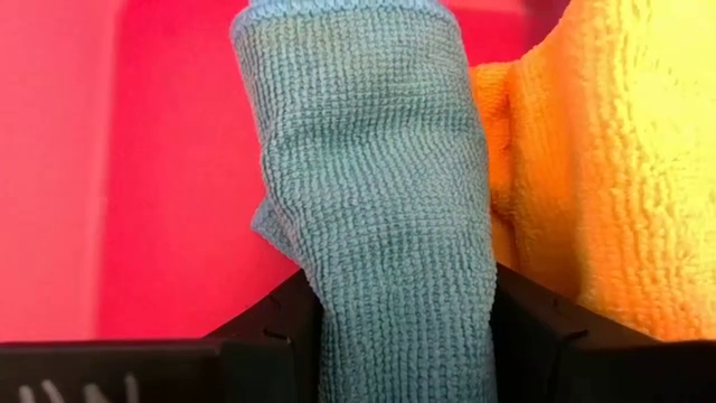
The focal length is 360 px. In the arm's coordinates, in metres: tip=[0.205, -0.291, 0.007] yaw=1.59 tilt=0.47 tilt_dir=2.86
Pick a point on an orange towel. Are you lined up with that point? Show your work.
Orange towel: pixel (604, 168)
Going straight down, the gripper lands at: (394, 268)
Gap right in the image: about 0.027 m
Gap up in the image: about 0.021 m
Image right, in the arm's axes = (cos(yaw), sin(yaw)) = (cos(1.59), sin(1.59)) = (-0.019, 1.000)
Image up, in the arm's axes = (-sin(yaw), cos(yaw)) = (-1.000, -0.019)
Move = gap right * image right + gap up * image up = 0.027 * (-0.019, 1.000) + 0.021 * (-1.000, -0.019) = (-0.022, 0.027) m
New position = tip + move = (0.205, -0.291) + (-0.022, 0.027) = (0.183, -0.264) m
Distance to move = sqrt((-0.022)^2 + 0.027^2) = 0.035 m
Lined up (within 0.02 m)? 0.035 >= 0.02, so no
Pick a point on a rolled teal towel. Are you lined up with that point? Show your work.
Rolled teal towel: pixel (369, 168)
Going straight down, the gripper lands at: (394, 268)
Gap right in the image: about -0.014 m
Gap up in the image: about 0.024 m
Image right, in the arm's axes = (cos(yaw), sin(yaw)) = (cos(1.59), sin(1.59)) = (-0.019, 1.000)
Image up, in the arm's axes = (-sin(yaw), cos(yaw)) = (-1.000, -0.019)
Move = gap right * image right + gap up * image up = -0.014 * (-0.019, 1.000) + 0.024 * (-1.000, -0.019) = (-0.024, -0.014) m
New position = tip + move = (0.205, -0.291) + (-0.024, -0.014) = (0.181, -0.305) m
Distance to move = sqrt((-0.024)^2 + (-0.014)^2) = 0.028 m
Lined up (within 0.02 m)? 0.028 >= 0.02, so no
